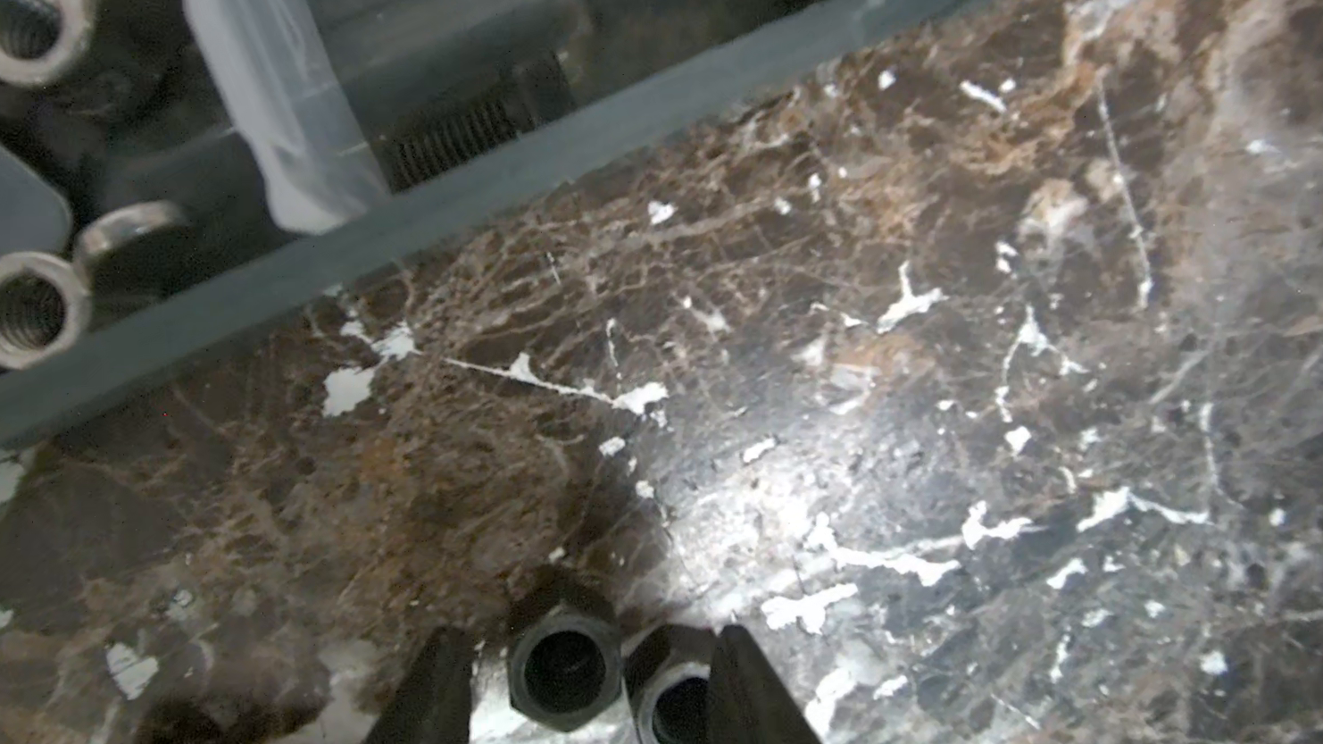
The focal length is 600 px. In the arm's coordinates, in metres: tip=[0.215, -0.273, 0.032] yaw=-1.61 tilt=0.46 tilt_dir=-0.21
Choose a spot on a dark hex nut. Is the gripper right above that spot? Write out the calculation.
Dark hex nut: pixel (562, 648)
Going straight down, the gripper lands at: (577, 624)
Offset right in the picture ≈ -0.002 m
Offset up in the picture ≈ -0.006 m
Picture right, in the arm's axes = (cos(yaw), sin(yaw)) = (cos(-1.61), sin(-1.61)) = (-0.039, -0.999)
Picture up, in the arm's axes = (-sin(yaw), cos(yaw)) = (0.999, -0.039)
Move = offset right · picture right + offset up · picture up = -0.002 · (-0.039, -0.999) + (-0.006) · (0.999, -0.039) = (-0.006, 0.002) m
Goal = tip + move = (0.215, -0.273) + (-0.006, 0.002) = (0.209, -0.271) m
Length of the move = √((-0.006)² + 0.002²) = 0.006 m
Lined up (within 0.02 m)? 0.006 < 0.02, so yes
